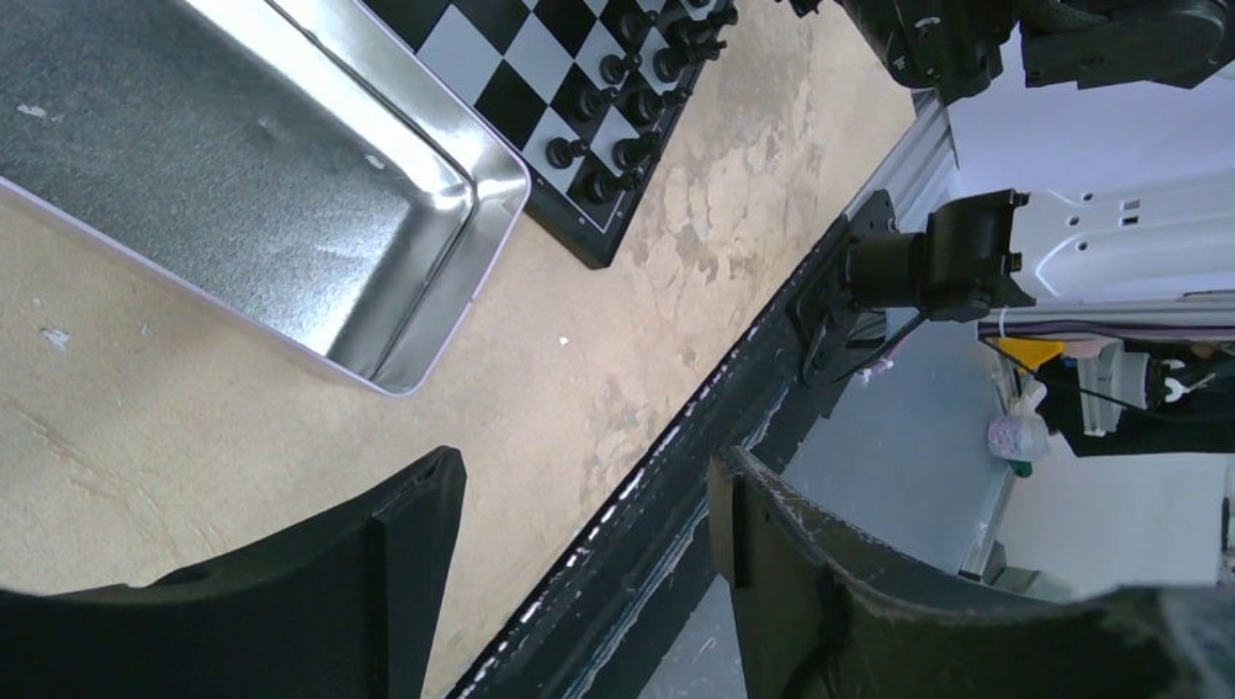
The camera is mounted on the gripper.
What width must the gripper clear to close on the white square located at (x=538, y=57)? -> approx. 29 mm
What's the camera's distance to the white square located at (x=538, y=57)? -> approx. 310 mm
